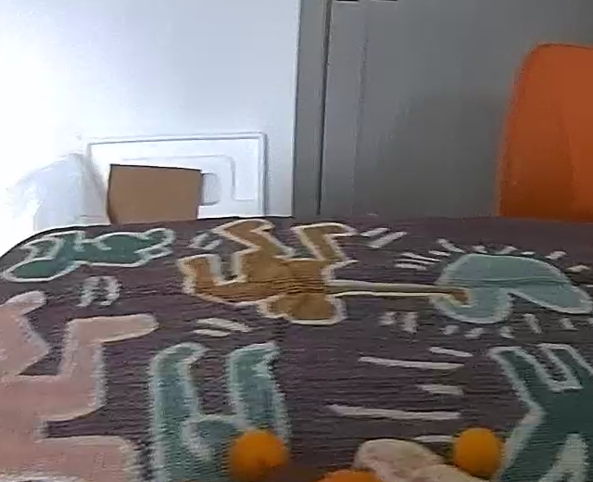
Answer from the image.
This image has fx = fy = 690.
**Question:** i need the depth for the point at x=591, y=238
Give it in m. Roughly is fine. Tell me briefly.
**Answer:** About 0.6 m from the camera.

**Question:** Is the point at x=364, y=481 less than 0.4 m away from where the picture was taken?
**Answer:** Yes.

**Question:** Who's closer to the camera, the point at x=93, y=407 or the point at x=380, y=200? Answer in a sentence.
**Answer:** The nearer one is the point at x=93, y=407.

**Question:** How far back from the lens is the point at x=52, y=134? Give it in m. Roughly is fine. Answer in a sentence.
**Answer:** It's about 1.7 m away.

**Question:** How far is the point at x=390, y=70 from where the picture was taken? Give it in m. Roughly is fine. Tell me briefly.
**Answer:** Roughly 1.7 m from the viewpoint.

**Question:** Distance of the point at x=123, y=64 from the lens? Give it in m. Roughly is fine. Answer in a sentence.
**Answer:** It's about 1.7 m away.

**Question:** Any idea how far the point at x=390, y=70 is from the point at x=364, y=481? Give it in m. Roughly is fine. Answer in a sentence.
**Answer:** My estimate is 1.6 m.

